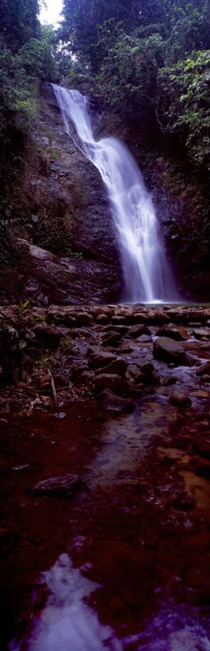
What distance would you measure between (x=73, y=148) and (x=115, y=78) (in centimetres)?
475

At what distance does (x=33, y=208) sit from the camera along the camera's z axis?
9.48 m

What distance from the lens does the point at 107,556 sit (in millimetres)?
1293

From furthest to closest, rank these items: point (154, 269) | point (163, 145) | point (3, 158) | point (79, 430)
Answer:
point (163, 145) > point (154, 269) > point (3, 158) > point (79, 430)

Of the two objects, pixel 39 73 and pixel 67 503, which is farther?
pixel 39 73

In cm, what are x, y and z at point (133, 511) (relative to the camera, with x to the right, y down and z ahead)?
(14, 90, 154)

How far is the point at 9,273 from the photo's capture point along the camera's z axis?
789cm

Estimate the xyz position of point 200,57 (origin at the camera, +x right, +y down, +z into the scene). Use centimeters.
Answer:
(278, -778, 908)

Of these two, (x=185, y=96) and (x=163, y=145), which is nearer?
(x=185, y=96)

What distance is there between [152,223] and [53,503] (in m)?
11.4

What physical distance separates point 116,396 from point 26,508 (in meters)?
1.55

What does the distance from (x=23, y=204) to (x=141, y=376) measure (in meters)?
7.74

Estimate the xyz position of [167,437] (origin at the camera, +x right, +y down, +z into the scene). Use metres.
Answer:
(0.44, 0.80, 2.25)

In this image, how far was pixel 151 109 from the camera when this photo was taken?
13.5 m

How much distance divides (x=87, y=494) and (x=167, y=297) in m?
9.61

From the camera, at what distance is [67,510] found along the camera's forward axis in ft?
5.02

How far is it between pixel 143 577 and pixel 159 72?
15397 mm

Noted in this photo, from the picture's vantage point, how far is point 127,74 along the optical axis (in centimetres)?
1324

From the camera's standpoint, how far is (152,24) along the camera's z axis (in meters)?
13.2

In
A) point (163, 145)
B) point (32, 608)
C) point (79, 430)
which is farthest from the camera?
point (163, 145)

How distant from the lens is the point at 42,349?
4.02 m

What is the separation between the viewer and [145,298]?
34.3ft

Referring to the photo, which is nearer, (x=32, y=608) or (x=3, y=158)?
(x=32, y=608)
